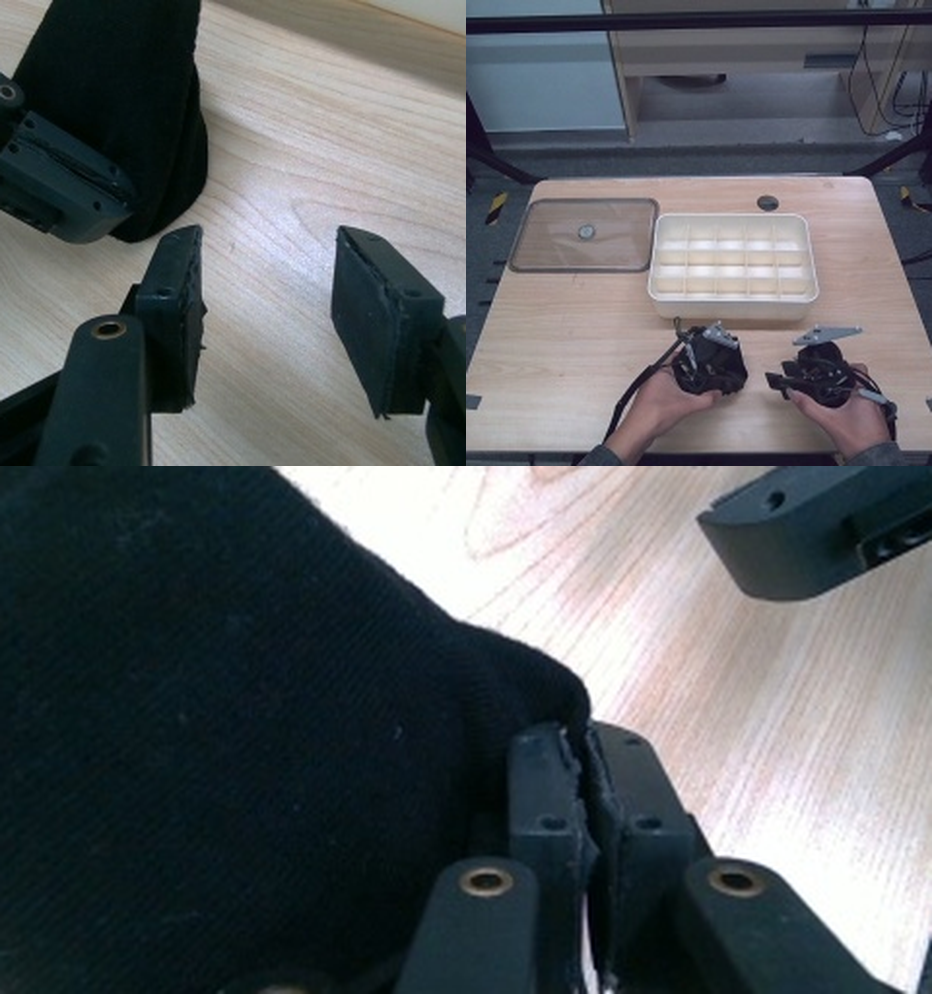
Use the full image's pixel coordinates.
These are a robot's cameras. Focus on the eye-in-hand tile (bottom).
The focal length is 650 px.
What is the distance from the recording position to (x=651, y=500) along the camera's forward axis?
0.160m

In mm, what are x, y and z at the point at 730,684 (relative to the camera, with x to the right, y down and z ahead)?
(61, -11, 148)

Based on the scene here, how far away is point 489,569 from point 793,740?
80mm

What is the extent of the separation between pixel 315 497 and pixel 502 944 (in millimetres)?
109

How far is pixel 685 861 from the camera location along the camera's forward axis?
7.3cm

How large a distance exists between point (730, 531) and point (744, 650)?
0.204 ft

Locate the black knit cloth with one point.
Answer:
[172, 754]

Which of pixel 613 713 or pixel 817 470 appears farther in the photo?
pixel 613 713

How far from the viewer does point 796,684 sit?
5.98 inches

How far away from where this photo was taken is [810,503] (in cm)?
8.9

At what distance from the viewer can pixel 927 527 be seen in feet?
0.301

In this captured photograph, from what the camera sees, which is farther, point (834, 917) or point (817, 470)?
point (834, 917)

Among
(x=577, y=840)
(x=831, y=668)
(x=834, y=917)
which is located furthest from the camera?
(x=831, y=668)

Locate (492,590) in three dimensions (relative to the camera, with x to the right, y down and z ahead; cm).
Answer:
(0.6, -3.0, 14.1)

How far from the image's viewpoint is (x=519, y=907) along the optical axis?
6.5 cm

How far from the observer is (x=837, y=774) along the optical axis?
0.482 feet

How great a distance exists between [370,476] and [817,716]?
0.117 meters

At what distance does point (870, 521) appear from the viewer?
3.58 inches
